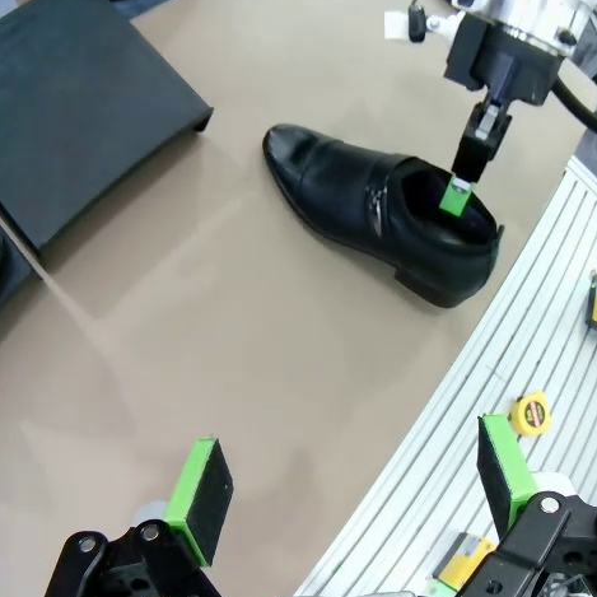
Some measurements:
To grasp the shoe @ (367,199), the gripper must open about ten centimetres.
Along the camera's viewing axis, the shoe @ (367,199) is forty-one centimetres out.
